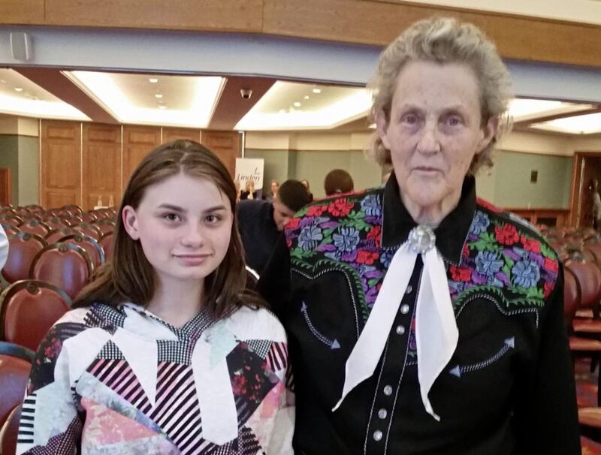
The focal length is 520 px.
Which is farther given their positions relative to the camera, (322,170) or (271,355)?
(322,170)

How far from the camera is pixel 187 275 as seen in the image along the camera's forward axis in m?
1.12

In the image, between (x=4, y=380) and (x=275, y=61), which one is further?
(x=275, y=61)

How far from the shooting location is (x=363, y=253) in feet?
4.14

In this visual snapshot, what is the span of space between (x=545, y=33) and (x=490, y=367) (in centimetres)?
652

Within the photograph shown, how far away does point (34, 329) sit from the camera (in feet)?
8.02

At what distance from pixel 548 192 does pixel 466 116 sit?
14687 millimetres

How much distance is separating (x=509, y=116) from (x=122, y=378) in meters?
1.05

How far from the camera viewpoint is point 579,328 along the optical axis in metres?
4.11

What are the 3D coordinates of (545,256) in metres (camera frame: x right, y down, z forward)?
(0.58, 0.07, 1.22)

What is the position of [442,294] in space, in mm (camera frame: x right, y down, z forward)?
(315, 149, 1147)

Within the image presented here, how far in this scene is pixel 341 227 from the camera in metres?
1.30

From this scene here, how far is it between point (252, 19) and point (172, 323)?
203 inches

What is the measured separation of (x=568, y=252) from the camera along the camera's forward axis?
5.23 meters

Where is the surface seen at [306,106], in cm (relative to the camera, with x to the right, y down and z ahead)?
(15, -292, 1255)

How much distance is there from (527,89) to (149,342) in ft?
22.3

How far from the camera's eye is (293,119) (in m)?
14.3

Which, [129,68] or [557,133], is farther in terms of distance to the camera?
[557,133]

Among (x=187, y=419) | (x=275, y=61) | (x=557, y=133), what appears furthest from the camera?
(x=557, y=133)

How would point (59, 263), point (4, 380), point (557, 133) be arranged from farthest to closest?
point (557, 133)
point (59, 263)
point (4, 380)

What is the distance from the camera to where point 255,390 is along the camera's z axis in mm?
1178

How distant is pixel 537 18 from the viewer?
21.1 feet

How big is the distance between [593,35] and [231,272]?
23.3 feet
